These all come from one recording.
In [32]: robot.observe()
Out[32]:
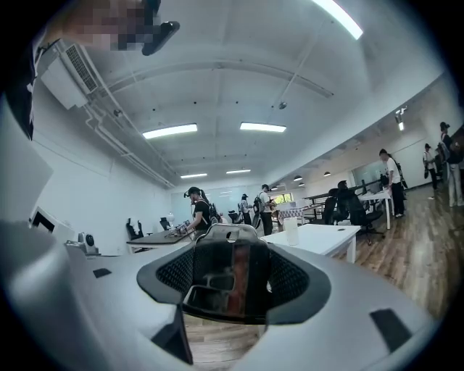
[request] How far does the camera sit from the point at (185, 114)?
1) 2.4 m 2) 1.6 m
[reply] 1) 2.4 m
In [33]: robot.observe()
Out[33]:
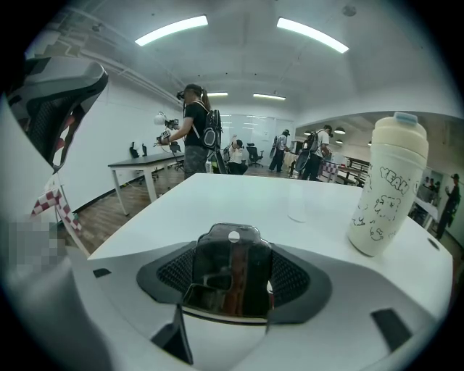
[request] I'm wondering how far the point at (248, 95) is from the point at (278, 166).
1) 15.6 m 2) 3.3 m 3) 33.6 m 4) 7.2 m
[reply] 2) 3.3 m
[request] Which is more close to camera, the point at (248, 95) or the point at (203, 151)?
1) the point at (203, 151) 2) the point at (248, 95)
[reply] 1) the point at (203, 151)
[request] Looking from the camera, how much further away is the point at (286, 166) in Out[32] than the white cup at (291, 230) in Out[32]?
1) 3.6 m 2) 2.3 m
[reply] 1) 3.6 m
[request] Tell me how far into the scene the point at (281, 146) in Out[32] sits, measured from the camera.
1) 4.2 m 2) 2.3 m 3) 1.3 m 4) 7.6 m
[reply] 1) 4.2 m
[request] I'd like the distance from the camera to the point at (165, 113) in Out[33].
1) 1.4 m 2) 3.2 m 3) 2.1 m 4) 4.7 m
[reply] 2) 3.2 m
